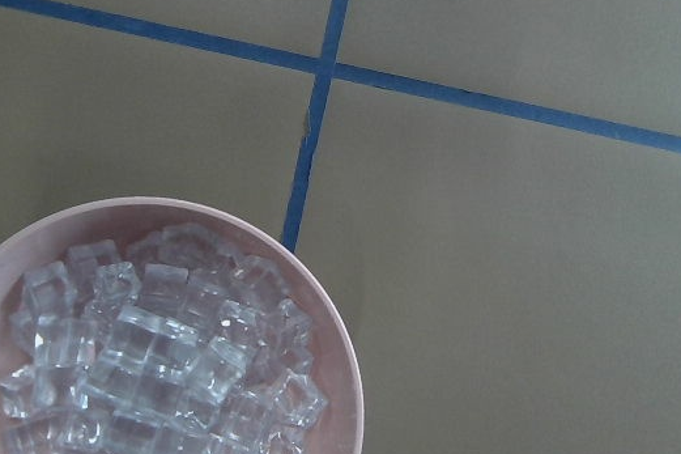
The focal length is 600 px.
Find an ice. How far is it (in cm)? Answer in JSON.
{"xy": [16, 386], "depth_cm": 31.3}
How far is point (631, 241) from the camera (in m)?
0.39
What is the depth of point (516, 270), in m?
0.38
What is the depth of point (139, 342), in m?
0.31
